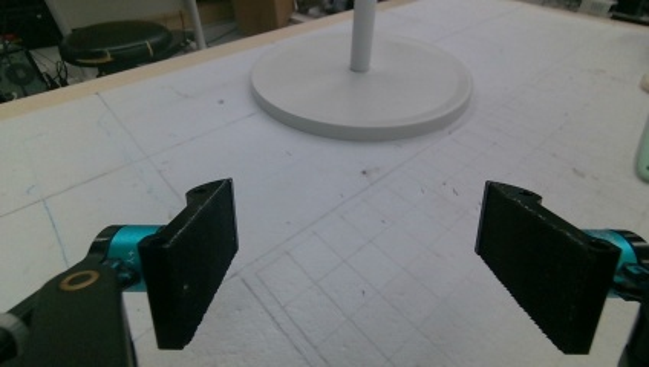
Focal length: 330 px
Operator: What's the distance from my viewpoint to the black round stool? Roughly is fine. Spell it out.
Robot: ninety-two centimetres
